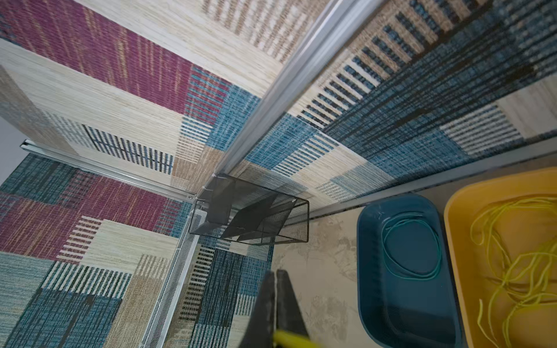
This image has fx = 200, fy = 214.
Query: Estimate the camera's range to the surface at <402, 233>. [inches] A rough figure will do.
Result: 17 in
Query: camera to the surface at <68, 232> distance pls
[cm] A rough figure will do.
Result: 64 cm
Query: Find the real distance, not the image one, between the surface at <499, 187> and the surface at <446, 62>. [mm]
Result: 190 mm
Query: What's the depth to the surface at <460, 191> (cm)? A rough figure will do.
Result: 31 cm
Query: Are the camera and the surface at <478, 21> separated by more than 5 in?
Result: Yes
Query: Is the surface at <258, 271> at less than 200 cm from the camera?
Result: Yes
